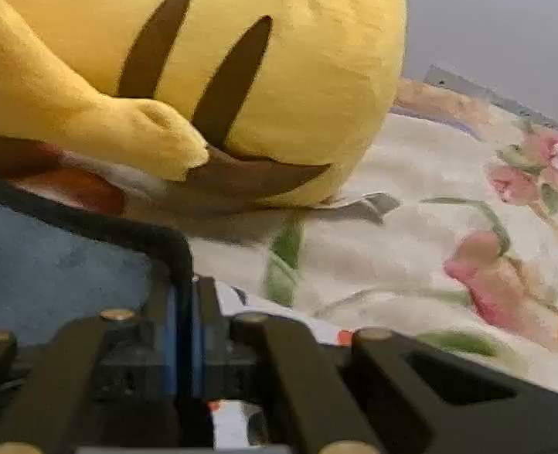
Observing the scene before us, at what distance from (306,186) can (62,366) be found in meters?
0.33

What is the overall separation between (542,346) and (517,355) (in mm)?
44

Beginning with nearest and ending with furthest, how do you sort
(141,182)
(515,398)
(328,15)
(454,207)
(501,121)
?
1. (515,398)
2. (328,15)
3. (141,182)
4. (454,207)
5. (501,121)

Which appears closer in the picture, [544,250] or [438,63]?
[544,250]

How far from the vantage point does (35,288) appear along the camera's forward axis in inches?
6.30

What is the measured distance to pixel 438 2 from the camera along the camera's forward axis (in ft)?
4.41

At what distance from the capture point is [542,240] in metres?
0.56

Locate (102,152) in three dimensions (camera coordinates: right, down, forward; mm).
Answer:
(-109, -45, 342)

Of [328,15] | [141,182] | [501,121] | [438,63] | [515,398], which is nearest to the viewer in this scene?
[515,398]

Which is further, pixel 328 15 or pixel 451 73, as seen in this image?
pixel 451 73

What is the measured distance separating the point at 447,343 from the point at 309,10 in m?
0.24

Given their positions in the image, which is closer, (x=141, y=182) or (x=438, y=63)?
(x=141, y=182)

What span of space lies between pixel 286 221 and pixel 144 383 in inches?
13.84

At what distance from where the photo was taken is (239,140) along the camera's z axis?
0.37 meters

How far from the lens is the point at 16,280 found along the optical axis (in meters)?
0.16

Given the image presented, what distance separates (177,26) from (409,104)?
39.5cm

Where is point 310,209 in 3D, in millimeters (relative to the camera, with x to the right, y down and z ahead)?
(25, -13, 461)

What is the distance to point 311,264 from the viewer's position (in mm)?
418

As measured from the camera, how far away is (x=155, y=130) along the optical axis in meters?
0.33

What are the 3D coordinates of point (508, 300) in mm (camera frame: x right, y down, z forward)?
(197, 66, 461)

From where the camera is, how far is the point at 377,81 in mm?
369

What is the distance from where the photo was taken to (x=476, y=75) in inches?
56.55

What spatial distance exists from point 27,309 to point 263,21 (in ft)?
0.82
